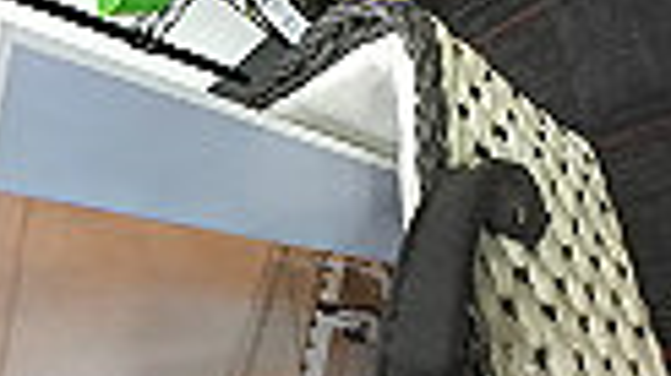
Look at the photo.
The surface at (635, 160) sits 763mm from the camera.
The range from the camera to the surface at (640, 258) is 734mm.
Weighing the surface at (608, 106) against the surface at (499, 2) for camera distance, the nearer is the surface at (608, 106).
The z-distance from the camera to the surface at (608, 19) is 831mm.
The distance between the lens and the surface at (591, 95) is 829mm.
Between the surface at (640, 258) and the surface at (608, 106), the distance is 248mm.
The 3D distance between the surface at (608, 19) and the surface at (635, 160) comes to 250mm.
The z-distance from the camera to the surface at (548, 8) is 911mm.
